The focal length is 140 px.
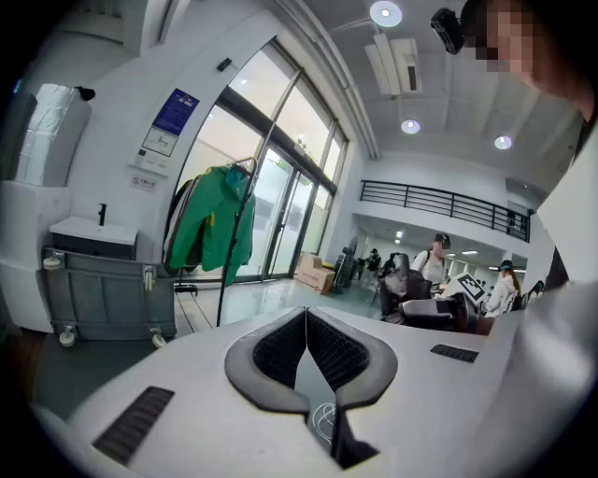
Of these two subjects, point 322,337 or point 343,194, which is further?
point 343,194

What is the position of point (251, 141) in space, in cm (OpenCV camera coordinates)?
(-81.2, -157.1, 193.6)

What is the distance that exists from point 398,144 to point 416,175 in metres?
1.281

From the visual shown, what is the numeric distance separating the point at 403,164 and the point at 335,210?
3.131m

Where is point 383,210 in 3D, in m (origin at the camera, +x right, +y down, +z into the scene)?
(2.676, -0.933, 4.230)

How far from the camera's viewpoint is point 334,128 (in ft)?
11.010

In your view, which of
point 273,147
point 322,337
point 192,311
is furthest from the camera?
point 273,147

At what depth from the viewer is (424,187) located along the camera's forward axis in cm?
352.0

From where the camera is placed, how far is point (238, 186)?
0.831 metres

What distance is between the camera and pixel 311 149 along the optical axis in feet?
9.716

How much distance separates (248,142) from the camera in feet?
6.206

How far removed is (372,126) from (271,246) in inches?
190.63

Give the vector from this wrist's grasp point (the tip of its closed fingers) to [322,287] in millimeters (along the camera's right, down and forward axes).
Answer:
(434, 989, 2813)

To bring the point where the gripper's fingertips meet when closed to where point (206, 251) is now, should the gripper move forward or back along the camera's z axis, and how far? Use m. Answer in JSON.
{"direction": "forward", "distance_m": 0.638}

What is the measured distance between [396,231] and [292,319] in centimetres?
581.5

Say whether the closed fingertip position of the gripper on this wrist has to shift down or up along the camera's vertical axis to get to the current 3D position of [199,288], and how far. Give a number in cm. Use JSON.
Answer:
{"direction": "down", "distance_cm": 66.6}

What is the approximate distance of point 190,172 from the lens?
4.558 feet

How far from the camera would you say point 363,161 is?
4.530 metres

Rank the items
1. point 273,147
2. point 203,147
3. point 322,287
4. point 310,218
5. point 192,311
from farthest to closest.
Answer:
point 310,218
point 322,287
point 273,147
point 203,147
point 192,311

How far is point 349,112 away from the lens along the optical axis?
306.5cm

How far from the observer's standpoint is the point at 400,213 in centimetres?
392.7

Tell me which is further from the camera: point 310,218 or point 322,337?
point 310,218

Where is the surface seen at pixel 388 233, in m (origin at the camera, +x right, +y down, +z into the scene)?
(3.264, -0.186, 4.880)

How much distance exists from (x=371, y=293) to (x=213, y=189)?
442.6 centimetres

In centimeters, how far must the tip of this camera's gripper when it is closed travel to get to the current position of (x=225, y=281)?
90.6

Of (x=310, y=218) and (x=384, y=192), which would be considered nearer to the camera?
(x=310, y=218)

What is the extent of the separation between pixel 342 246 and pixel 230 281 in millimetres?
3964
